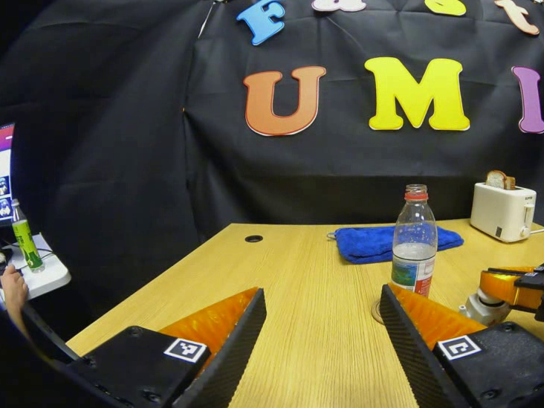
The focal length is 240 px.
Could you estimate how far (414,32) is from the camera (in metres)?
0.492

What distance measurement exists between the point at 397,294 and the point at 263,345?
0.737 ft

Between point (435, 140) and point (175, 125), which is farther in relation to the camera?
point (175, 125)

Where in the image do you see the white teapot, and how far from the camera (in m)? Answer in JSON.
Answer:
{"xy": [477, 308], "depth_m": 0.171}

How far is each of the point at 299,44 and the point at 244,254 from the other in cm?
79.2

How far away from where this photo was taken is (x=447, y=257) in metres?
0.406

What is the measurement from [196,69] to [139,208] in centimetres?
60.3

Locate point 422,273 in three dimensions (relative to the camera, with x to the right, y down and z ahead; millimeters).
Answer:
(180, 104, 236)

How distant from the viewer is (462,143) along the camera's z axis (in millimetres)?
532

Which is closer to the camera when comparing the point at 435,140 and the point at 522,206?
the point at 522,206

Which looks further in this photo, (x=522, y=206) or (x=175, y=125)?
(x=175, y=125)

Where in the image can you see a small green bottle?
[24,236]

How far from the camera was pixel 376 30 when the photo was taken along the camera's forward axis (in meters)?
0.543

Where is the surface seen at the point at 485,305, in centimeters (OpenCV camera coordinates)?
(23.7, 14.7, 16.5)

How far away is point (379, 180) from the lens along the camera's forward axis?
651 millimetres

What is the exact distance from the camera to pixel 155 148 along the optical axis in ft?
2.303

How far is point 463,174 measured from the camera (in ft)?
1.813

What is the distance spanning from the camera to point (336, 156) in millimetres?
676

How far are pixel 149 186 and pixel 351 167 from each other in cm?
65.1
